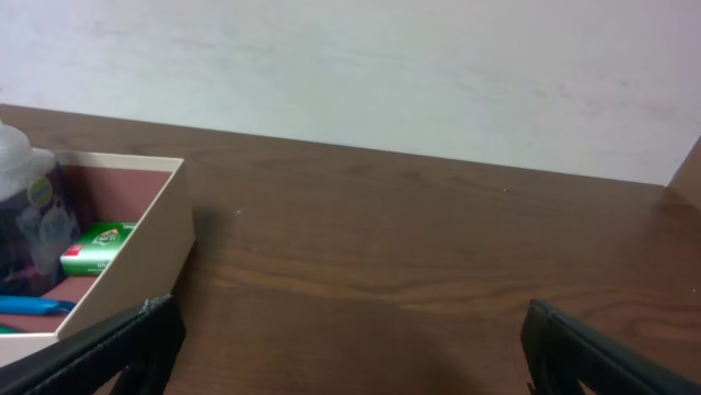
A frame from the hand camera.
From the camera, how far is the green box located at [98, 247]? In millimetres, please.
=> 303 millimetres
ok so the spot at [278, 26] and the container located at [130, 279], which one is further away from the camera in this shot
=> The spot at [278, 26]
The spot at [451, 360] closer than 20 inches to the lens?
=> Yes
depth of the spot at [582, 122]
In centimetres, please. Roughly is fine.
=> 57 centimetres
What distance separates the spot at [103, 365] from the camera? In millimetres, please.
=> 67 millimetres
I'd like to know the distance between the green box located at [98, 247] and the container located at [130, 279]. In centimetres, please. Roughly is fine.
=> 10 centimetres
